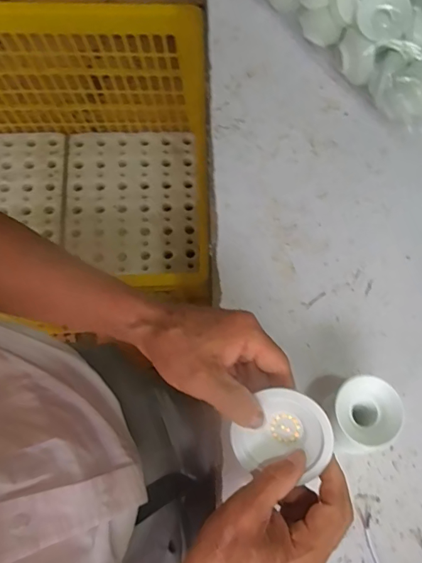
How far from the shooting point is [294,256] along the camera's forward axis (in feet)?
1.53

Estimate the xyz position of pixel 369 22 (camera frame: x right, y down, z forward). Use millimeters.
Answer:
(179, -282, 478)

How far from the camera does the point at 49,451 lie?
1.052 feet

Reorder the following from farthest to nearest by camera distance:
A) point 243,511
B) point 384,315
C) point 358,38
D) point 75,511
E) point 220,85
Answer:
point 220,85 > point 358,38 > point 384,315 > point 75,511 > point 243,511

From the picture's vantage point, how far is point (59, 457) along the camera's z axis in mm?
324

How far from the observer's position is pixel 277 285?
1.488ft

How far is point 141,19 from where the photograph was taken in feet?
3.28

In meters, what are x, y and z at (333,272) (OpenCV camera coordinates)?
(0.135, -0.008, 0.453)

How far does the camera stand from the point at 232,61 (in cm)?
54.8

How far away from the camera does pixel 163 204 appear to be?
4.204ft

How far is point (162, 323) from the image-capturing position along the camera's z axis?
1.002ft

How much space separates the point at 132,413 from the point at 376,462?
24.6cm

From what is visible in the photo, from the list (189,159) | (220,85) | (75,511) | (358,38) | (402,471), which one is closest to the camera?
(75,511)

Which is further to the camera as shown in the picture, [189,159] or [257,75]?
[189,159]

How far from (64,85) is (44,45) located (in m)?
0.13

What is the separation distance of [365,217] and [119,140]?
1023 millimetres

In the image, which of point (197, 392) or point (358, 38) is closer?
point (197, 392)

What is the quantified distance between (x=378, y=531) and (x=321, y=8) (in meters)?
0.55

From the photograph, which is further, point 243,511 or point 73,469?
point 73,469

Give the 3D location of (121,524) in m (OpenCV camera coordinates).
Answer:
(-0.068, 0.197, 0.351)

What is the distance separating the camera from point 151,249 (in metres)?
1.24

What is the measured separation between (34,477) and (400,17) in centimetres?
55.9

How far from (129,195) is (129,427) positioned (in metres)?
0.97
